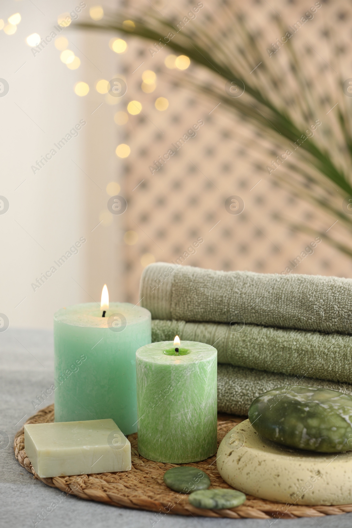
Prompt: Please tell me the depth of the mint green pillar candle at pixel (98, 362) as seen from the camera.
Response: 58.5cm

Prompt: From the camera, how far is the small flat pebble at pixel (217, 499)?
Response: 47.8cm

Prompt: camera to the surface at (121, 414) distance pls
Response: 59.6cm

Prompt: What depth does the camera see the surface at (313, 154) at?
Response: 58.9cm

